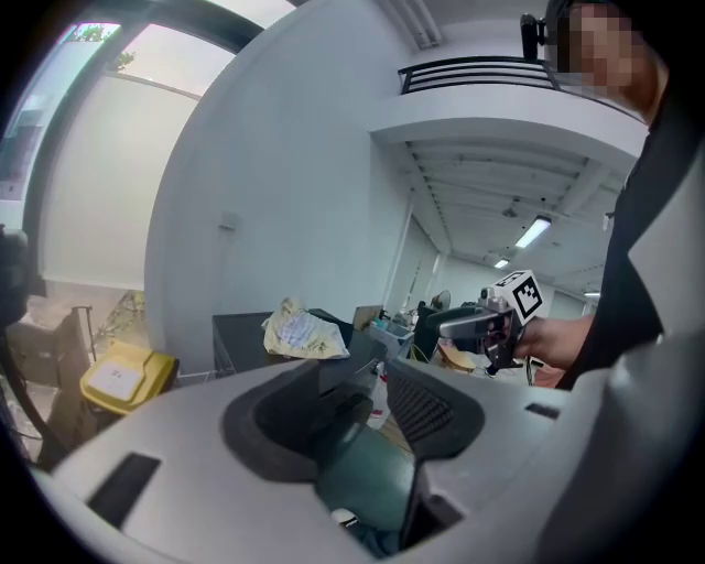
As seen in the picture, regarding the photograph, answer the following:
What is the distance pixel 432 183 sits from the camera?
2137mm

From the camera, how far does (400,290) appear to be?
130.54 inches

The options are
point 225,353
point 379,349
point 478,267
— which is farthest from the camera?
point 478,267

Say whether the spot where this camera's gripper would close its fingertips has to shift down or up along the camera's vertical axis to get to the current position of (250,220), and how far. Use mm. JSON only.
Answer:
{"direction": "up", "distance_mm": 376}

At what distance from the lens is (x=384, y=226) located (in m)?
1.824

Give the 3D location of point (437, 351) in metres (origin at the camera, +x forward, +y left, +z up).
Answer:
(2.807, -1.613, -1.346)

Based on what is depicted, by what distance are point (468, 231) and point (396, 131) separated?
10.510 ft

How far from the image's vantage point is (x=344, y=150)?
106.6 centimetres

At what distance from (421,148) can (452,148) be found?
0.347 m

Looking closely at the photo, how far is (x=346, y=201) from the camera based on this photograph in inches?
49.40

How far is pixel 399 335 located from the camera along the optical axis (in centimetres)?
199.0

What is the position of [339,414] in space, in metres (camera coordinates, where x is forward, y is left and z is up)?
(0.459, 0.043, -0.441)

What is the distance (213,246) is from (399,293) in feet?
10.314

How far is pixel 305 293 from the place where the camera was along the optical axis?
1.199 m

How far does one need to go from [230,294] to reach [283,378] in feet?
3.163

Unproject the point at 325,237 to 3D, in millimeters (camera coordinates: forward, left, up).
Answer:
(1203, 203, 327)

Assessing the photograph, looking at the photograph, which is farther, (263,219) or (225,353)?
(263,219)

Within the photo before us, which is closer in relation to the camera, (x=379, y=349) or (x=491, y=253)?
(x=379, y=349)

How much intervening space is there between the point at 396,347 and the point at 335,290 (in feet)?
3.081

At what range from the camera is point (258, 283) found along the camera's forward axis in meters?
0.902

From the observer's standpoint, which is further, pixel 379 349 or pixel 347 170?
pixel 347 170

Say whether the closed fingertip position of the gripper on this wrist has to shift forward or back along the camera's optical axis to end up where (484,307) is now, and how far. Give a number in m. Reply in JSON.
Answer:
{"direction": "forward", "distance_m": 0.138}

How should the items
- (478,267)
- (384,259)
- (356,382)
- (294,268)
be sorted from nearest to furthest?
(356,382)
(294,268)
(384,259)
(478,267)

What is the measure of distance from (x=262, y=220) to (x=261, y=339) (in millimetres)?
644

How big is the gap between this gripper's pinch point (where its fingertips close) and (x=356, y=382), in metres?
0.506

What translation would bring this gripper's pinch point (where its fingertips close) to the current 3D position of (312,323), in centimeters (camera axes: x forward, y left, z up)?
(53.1, 17.0, -11.5)

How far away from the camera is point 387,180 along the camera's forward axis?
1607mm
